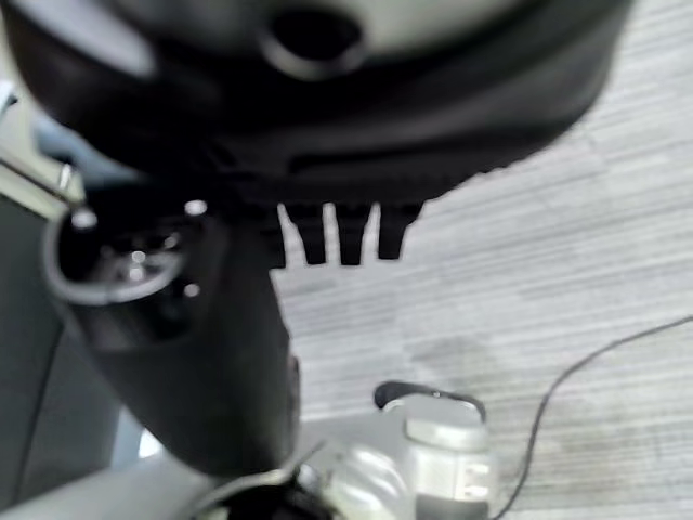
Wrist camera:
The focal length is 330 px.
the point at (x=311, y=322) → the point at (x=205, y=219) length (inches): 24.2
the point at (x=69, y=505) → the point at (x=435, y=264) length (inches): 22.9
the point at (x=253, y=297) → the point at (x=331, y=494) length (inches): 6.5
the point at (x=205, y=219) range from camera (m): 0.067
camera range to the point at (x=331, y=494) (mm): 188
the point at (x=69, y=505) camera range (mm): 159
